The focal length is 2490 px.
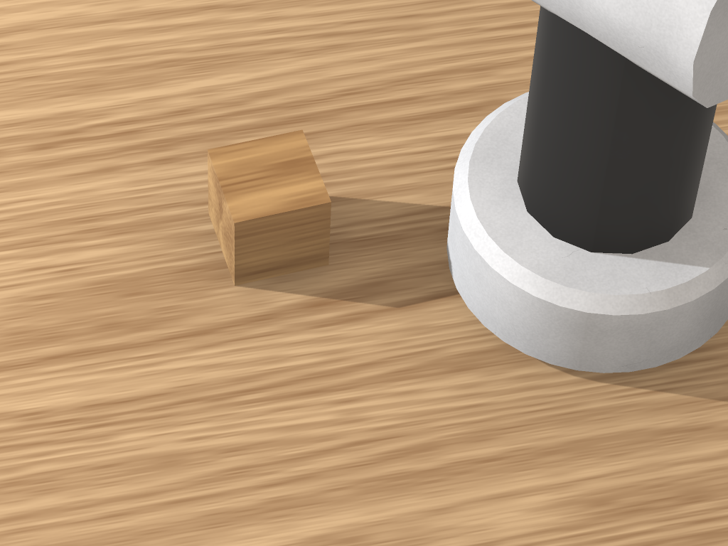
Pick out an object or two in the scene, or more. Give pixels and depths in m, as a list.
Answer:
- block (269, 207): 0.711 m

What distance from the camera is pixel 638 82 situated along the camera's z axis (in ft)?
2.11

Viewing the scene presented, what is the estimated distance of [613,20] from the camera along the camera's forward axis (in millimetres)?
613

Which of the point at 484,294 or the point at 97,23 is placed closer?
the point at 484,294

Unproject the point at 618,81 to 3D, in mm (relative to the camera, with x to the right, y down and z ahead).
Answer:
(66, -49, 642)

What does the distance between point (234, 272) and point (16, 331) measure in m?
0.07

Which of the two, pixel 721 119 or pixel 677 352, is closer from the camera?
pixel 677 352

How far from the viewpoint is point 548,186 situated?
68.8cm

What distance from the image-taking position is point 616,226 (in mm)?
688

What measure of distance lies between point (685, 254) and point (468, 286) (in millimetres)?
64

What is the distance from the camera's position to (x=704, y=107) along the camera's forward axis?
66.2cm

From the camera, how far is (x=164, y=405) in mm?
701

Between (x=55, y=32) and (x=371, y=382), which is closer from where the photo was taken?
(x=371, y=382)

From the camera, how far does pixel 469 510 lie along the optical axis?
683 mm

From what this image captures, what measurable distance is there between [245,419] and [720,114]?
18.9cm

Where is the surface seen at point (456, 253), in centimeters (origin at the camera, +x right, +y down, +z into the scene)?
(2.7, -0.6, 71.8)

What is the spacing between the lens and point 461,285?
0.72 m

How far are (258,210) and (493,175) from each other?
0.224ft
